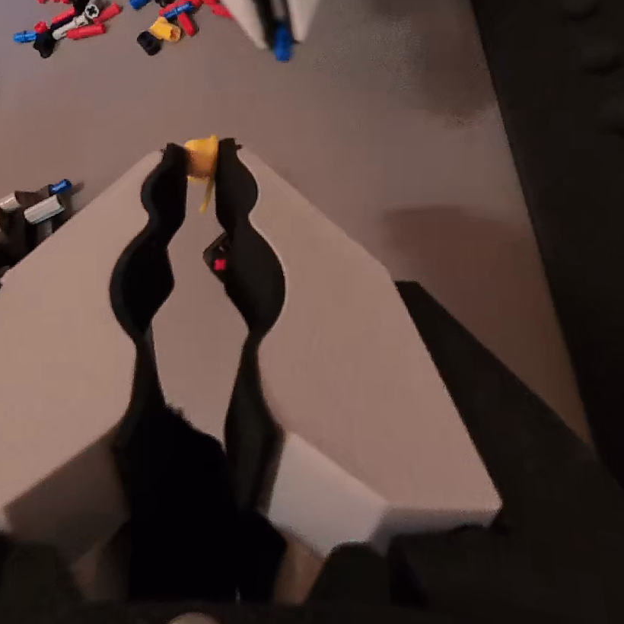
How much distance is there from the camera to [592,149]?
0.17 metres

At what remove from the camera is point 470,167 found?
202 mm

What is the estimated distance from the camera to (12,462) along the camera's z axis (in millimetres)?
67

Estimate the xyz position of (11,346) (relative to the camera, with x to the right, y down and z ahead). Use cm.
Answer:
(-4.2, 0.4, 7.9)

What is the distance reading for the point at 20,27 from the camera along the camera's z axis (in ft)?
1.05

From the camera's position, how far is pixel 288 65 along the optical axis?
0.795ft

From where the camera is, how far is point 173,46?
0.27m

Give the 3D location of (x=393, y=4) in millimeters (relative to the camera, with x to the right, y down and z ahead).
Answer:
(30, -123, 236)

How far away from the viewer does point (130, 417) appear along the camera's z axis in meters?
0.07

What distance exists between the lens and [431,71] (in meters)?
0.22

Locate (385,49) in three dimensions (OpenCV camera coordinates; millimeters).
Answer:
(26, -101, 230)

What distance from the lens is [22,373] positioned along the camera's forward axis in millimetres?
76
